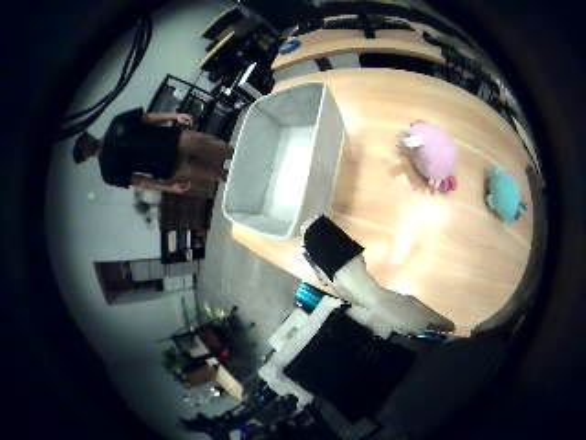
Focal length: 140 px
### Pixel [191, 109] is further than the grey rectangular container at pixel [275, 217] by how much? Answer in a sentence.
Along the optical axis, pixel [191, 109] is offset behind the grey rectangular container at pixel [275, 217] by 107.1 cm.

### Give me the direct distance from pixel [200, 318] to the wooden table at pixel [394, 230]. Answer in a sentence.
The straight-line distance between pixel [200, 318] and the wooden table at pixel [394, 230] is 397.6 cm.

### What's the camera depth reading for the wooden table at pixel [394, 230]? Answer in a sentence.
The wooden table at pixel [394, 230] appears at a camera distance of 26.9 cm.

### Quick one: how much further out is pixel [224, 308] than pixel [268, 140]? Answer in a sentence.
Seen from the camera, pixel [224, 308] lies further off than pixel [268, 140] by about 149.0 cm.

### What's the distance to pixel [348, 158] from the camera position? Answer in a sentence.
The z-distance from the camera to pixel [348, 158] is 33.2 cm.

